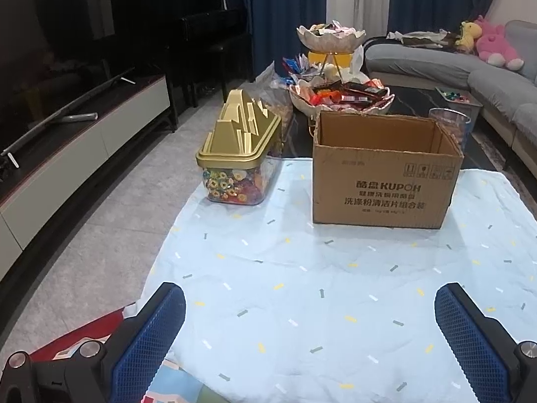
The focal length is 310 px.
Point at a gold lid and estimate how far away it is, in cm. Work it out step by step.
Pixel: (240, 140)
Endpoints: (215, 125), (266, 152)
Apparent span = sqrt((266 - 215)^2 + (152 - 125)^2) = 58 px
True span: about 10.4 cm
Distance from the camera = focal length * true span / apparent span = 310 * 10.4 / 58 = 55.6 cm
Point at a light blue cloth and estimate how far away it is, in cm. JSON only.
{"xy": [309, 323], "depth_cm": 37.4}
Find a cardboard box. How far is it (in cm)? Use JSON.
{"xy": [381, 171], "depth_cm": 45.4}
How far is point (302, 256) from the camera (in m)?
0.470
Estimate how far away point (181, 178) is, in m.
1.412
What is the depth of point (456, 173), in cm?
44.1
